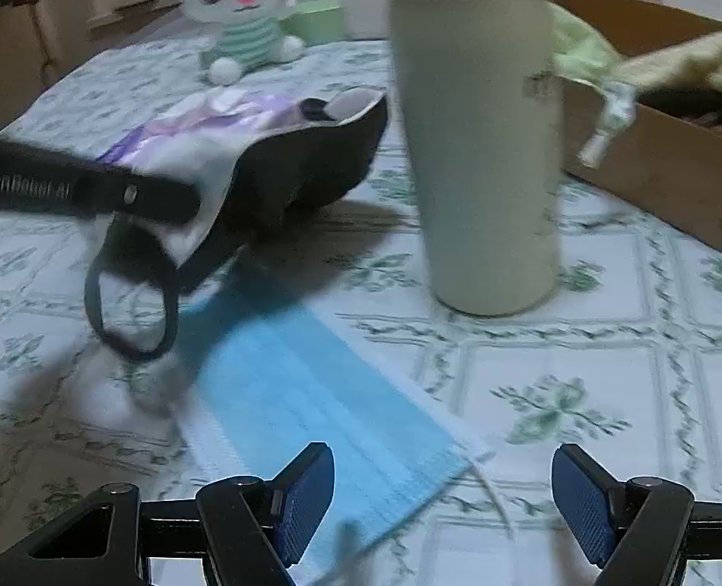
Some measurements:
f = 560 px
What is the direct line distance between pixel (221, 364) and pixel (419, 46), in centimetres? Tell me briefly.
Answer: Close to 16.5 cm.
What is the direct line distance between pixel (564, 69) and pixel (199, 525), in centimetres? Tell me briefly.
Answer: Close to 35.6 cm.
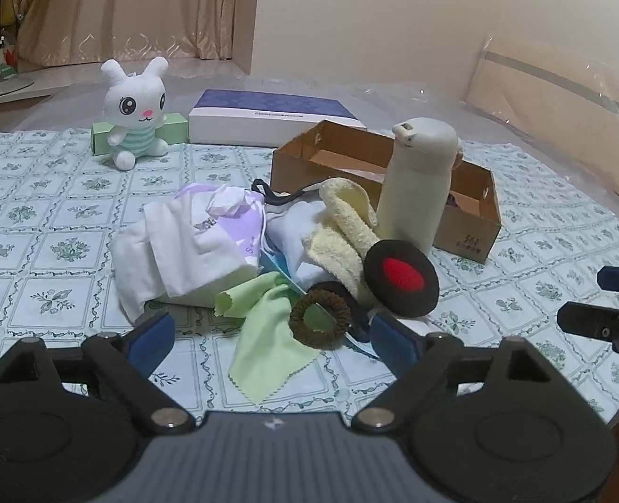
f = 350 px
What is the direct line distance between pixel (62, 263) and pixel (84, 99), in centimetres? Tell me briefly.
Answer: Close to 78.8 cm.
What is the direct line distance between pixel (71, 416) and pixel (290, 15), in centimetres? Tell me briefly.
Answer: Close to 152.9 cm.
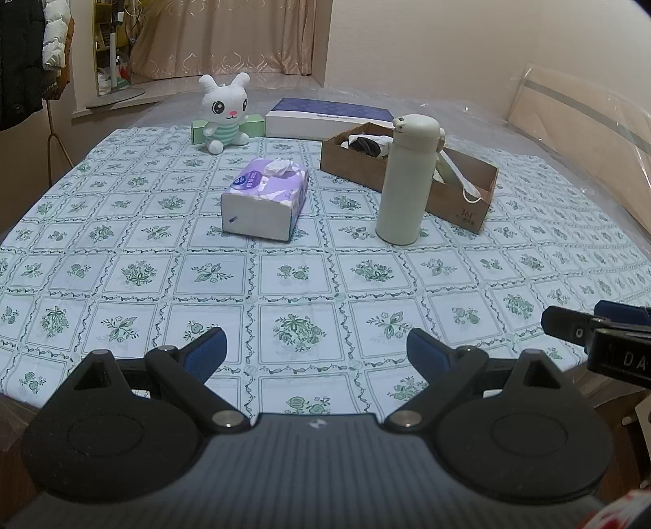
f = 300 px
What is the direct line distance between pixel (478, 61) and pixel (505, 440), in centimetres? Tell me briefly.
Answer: Close to 192.2 cm.
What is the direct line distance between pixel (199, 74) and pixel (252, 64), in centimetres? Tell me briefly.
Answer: Close to 39.9 cm.
